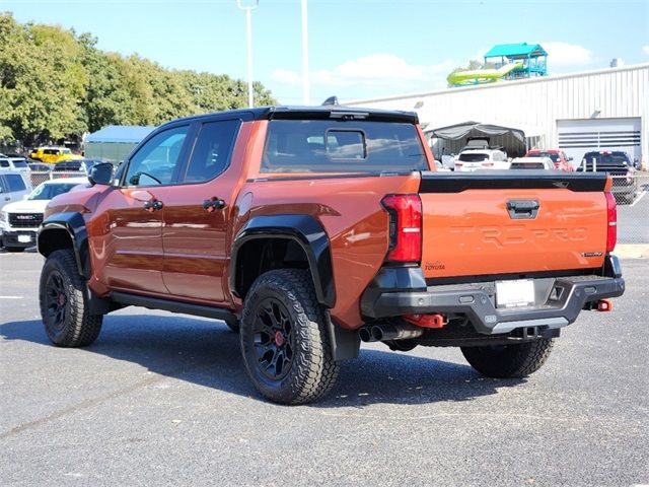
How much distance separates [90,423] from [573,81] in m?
47.8

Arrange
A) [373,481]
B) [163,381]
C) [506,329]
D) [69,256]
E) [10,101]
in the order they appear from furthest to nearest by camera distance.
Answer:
[10,101] > [69,256] > [163,381] > [506,329] > [373,481]

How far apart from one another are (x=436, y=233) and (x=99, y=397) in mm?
2735

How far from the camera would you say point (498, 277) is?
5.61m

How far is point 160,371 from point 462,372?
2.40m

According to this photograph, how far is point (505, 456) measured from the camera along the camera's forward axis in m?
4.82

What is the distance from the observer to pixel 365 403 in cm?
613

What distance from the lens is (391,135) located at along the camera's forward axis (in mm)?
7266

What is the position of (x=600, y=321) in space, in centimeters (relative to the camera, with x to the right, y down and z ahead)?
(295, 83, 980)

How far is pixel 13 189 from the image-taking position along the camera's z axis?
78.4 ft

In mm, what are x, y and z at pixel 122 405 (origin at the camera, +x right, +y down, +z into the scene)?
(-1358, 1086, 6152)

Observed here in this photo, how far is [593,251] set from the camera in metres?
5.99

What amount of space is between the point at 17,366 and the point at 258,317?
2568mm

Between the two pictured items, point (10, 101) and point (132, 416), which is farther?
point (10, 101)

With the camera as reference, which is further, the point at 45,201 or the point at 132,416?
the point at 45,201

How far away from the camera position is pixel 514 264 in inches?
221

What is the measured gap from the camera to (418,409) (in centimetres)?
591

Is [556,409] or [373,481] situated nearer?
[373,481]

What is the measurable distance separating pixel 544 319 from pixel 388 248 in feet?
3.82

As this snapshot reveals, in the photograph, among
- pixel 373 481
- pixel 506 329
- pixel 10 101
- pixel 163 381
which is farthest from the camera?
pixel 10 101

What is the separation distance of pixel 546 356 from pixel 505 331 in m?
1.42

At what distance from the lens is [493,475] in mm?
4523

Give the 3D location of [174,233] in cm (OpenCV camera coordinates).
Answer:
(-115, -7, 706)
